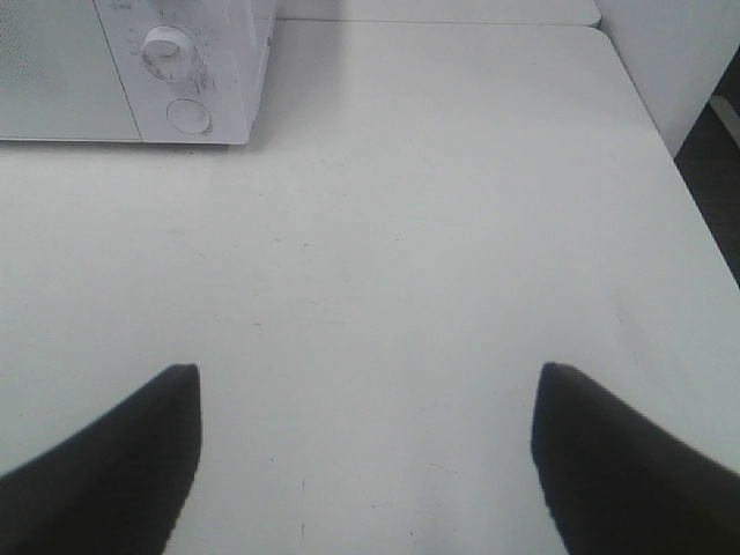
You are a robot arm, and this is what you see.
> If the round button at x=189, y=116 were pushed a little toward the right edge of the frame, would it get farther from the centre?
no
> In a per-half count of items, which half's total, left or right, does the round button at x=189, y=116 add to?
left
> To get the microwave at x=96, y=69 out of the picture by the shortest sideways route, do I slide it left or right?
left
